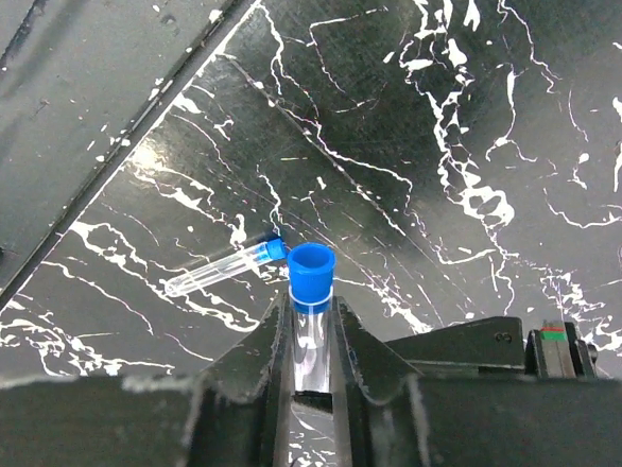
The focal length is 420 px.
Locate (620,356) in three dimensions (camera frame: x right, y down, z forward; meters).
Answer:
(0.278, 0.110, 0.363)

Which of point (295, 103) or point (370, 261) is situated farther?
point (370, 261)

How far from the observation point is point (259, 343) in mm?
94

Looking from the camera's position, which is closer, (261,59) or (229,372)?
(229,372)

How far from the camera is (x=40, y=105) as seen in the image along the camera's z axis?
0.704 feet

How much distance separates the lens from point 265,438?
0.06 m

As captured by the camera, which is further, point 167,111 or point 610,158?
point 610,158

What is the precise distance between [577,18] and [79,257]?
31.7 cm

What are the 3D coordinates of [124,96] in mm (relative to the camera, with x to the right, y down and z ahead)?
(-96, -71, 215)

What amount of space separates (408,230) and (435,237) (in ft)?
0.07

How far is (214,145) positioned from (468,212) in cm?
16.4

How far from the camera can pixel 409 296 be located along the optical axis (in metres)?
0.30

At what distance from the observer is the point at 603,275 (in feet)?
1.01

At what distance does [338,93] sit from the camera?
0.22m

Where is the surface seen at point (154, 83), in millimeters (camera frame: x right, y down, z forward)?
(-80, -76, 213)

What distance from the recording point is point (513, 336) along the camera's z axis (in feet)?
0.47

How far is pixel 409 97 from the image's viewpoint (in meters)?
0.23

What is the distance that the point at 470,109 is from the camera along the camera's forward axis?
23.4 centimetres

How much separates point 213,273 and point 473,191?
0.583 feet

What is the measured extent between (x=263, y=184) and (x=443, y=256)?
0.439 ft

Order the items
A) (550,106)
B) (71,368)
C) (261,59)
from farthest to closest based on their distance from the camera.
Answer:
(71,368) → (550,106) → (261,59)

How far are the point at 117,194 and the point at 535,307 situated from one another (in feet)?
1.02

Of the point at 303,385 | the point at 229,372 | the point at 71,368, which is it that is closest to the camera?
the point at 229,372
